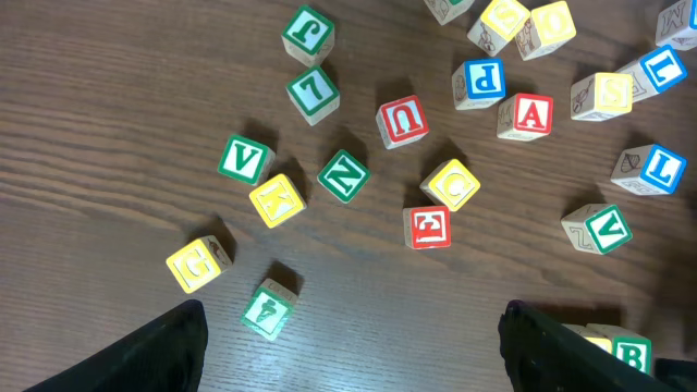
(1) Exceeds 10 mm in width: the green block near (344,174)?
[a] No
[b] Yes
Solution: b
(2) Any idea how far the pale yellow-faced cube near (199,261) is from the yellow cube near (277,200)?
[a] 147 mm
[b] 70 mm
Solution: b
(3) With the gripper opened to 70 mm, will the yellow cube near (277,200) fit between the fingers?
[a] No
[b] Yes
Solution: b
